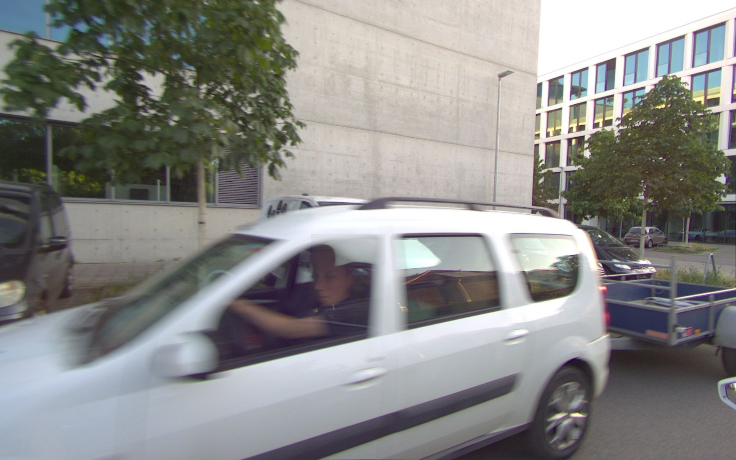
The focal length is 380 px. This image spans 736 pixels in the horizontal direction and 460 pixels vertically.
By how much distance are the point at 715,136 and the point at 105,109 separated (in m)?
40.5

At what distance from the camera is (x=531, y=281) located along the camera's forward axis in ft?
8.68

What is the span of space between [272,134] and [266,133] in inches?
24.5

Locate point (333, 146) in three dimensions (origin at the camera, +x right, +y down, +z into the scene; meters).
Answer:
(-1.23, -2.75, 12.49)

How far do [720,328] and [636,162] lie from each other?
26.6ft

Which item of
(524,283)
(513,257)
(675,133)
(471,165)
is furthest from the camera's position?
(471,165)

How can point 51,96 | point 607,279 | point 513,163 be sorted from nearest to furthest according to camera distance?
point 607,279, point 51,96, point 513,163

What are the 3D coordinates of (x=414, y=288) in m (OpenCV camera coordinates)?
(0.38, 0.47, 3.29)

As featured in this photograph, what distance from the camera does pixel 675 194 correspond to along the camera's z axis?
34.9ft

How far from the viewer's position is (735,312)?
4.23 meters

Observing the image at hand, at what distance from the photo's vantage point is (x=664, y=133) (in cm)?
1126

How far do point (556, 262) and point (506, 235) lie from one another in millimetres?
472

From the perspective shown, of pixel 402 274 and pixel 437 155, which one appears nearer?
pixel 402 274

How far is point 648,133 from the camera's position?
10392 mm

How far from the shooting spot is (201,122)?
4650mm

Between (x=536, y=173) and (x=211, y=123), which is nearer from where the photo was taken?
(x=211, y=123)

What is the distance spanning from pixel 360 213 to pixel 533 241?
47.2 inches

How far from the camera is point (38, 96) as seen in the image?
12.7ft

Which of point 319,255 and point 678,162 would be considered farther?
point 678,162

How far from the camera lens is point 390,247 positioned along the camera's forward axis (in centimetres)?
204

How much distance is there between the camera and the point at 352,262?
1803mm

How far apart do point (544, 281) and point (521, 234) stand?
0.33 metres

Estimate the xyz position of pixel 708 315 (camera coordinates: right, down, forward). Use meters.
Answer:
(3.59, 0.85, 4.02)
